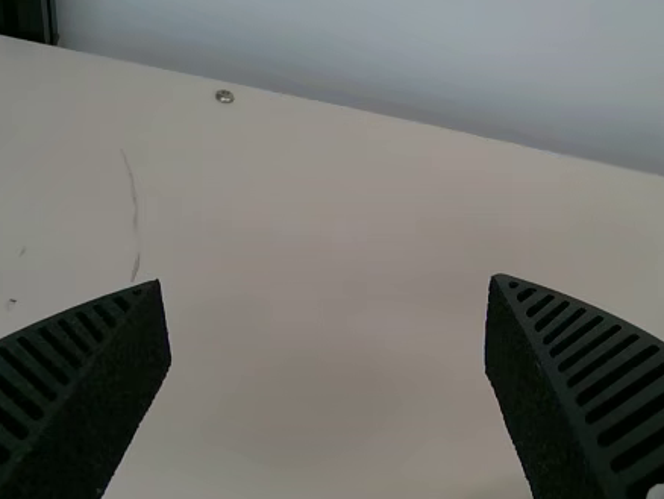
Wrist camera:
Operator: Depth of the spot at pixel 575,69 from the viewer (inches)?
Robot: 20.8
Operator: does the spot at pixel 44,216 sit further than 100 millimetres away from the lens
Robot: Yes.
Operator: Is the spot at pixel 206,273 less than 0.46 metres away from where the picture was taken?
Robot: Yes.
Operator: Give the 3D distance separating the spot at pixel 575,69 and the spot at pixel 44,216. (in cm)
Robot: 44.8
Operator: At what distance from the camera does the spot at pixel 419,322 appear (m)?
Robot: 0.375
